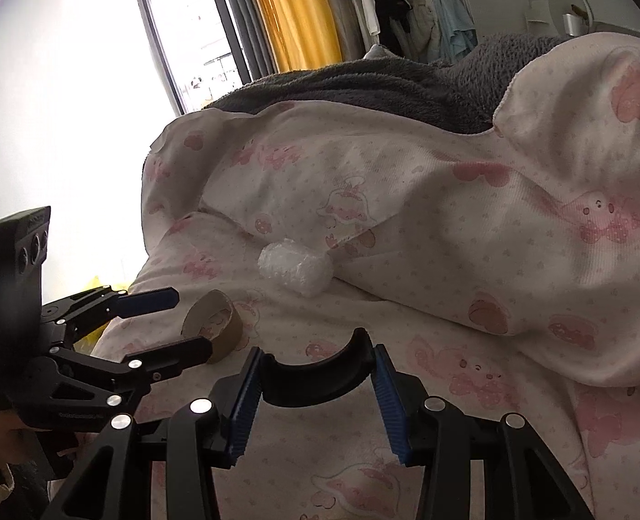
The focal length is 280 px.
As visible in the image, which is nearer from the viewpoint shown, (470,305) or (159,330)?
(470,305)

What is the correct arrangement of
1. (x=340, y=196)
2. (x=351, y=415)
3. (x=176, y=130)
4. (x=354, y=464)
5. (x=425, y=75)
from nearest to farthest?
(x=354, y=464) < (x=351, y=415) < (x=340, y=196) < (x=425, y=75) < (x=176, y=130)

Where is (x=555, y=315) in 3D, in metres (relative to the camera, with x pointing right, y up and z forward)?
(0.117, -0.025, 0.101)

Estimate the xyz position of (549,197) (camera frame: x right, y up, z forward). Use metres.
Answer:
(0.131, 0.038, 0.119)

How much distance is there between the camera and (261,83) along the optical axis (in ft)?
1.129

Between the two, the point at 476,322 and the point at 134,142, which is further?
the point at 134,142

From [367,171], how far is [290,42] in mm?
1825

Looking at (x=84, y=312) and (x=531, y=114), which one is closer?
(x=531, y=114)

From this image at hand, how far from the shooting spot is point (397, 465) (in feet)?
0.341

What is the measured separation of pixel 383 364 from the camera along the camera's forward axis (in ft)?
0.325

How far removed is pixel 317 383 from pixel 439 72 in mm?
321

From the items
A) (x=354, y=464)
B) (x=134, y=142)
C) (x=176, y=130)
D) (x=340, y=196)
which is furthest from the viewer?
(x=134, y=142)

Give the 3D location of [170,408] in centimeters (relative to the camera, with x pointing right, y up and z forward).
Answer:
(-10.1, -9.8, 15.1)

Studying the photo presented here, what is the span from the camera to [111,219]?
1.172 meters

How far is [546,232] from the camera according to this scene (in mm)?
108

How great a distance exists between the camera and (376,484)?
0.098m

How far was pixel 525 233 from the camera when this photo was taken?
117mm

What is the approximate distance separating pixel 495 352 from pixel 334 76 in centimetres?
34.4

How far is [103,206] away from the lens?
43.93 inches

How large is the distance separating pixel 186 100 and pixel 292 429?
2.573 metres

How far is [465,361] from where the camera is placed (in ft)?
0.482

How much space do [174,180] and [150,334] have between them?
9.72 inches

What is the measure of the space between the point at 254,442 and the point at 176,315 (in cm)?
14.3
